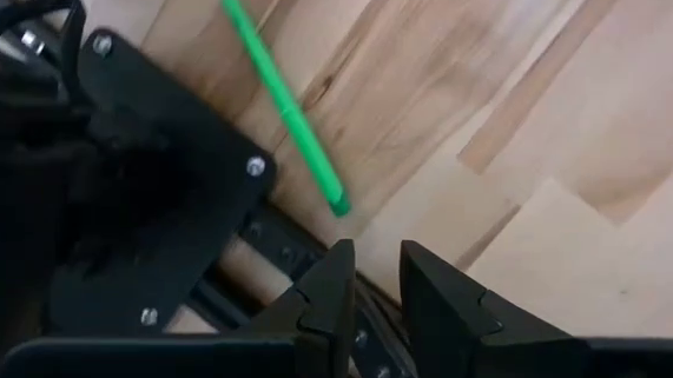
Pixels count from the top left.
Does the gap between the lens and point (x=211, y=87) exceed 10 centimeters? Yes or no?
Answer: yes
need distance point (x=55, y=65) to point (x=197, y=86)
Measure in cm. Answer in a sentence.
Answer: My estimate is 7.7 centimeters.
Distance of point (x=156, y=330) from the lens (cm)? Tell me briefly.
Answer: Roughly 21.7 centimeters from the viewpoint.
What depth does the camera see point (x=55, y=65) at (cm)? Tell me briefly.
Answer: Looks like 21.8 centimeters.
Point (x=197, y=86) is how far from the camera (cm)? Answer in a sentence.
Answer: It's 22.6 centimeters away.
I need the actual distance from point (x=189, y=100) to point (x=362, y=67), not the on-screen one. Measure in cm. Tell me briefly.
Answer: Around 9.4 centimeters.
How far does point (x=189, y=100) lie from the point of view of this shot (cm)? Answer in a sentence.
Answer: Point (x=189, y=100) sits about 20.4 centimeters away.
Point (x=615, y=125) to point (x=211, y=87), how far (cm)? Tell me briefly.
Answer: 21.9 centimeters or so.
